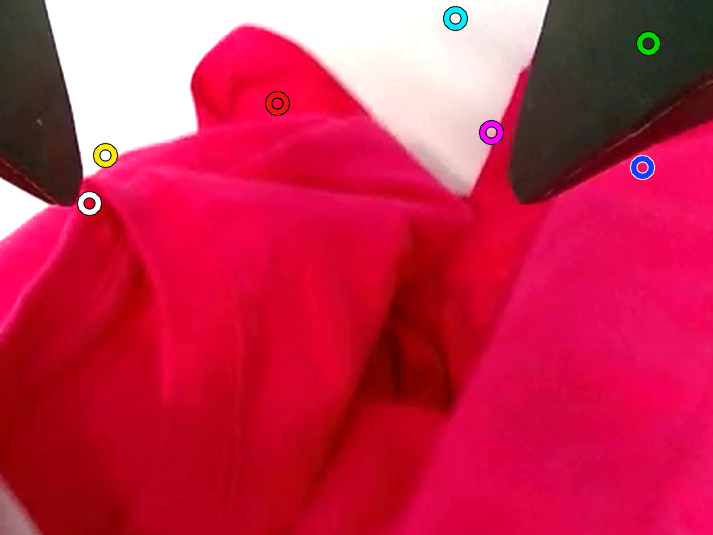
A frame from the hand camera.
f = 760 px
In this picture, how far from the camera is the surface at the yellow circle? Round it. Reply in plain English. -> Close to 34 cm.
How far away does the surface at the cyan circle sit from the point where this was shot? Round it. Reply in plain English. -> Looks like 29 cm.
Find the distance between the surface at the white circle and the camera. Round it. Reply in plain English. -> It's about 19 cm away.
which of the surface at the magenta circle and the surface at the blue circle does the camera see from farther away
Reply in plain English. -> I'd go with the surface at the magenta circle.
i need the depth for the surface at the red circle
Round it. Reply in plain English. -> Its depth is about 30 cm.
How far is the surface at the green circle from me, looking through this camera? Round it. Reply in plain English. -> It's 10 cm away.
